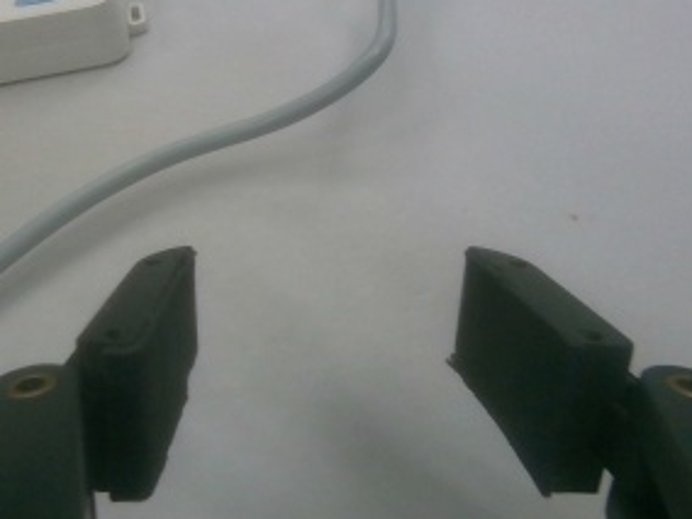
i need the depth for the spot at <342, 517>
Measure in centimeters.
12.1
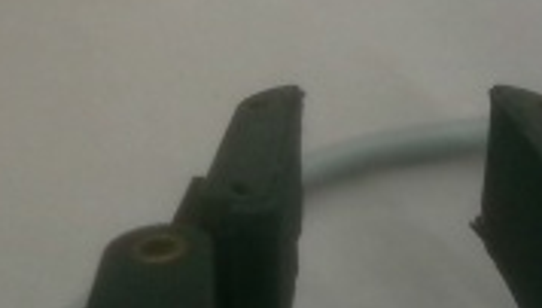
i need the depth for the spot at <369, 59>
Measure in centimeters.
16.3
